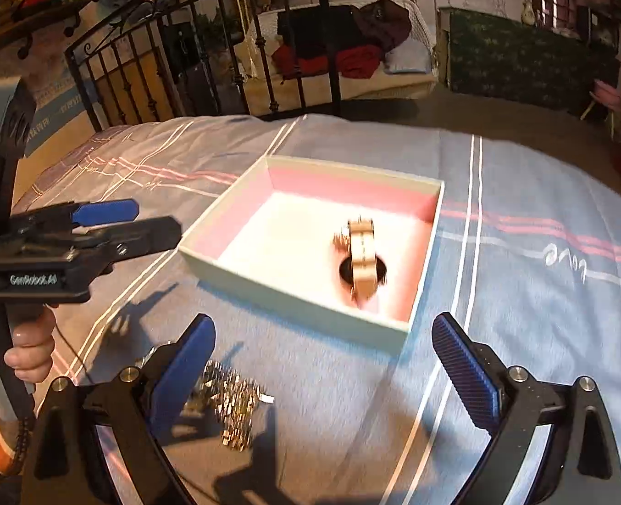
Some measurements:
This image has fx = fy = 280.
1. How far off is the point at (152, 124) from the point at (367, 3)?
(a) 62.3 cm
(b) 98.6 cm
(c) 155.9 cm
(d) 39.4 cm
c
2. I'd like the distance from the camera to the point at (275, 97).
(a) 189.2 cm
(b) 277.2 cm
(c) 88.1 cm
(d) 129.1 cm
d
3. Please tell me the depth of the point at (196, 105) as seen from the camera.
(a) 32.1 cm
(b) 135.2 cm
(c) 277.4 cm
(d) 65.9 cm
b
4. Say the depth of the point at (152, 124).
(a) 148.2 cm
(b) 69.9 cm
b
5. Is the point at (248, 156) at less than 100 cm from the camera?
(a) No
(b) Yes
b
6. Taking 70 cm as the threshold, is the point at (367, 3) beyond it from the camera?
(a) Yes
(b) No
a
